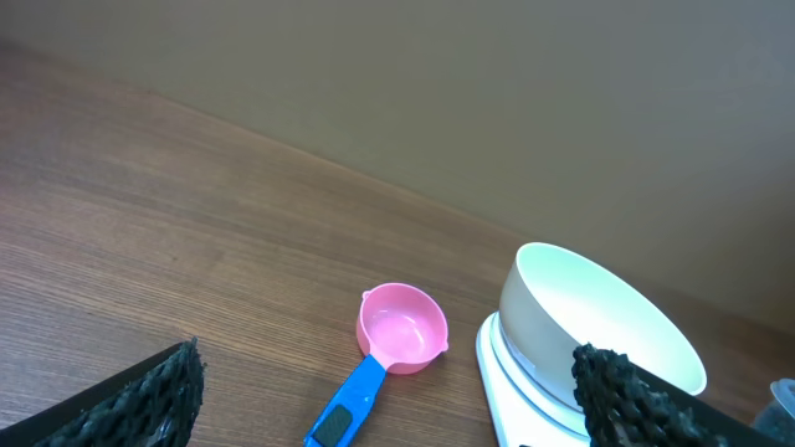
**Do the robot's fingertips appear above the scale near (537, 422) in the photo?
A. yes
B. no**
A

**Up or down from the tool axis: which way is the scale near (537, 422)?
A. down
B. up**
A

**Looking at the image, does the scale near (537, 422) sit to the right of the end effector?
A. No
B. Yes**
B

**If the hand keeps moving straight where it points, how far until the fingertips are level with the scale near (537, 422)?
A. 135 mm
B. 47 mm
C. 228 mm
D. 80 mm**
A

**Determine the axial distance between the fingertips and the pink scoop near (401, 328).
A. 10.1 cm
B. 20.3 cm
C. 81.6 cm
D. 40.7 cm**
B

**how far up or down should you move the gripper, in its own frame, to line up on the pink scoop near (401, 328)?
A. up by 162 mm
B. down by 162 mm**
B

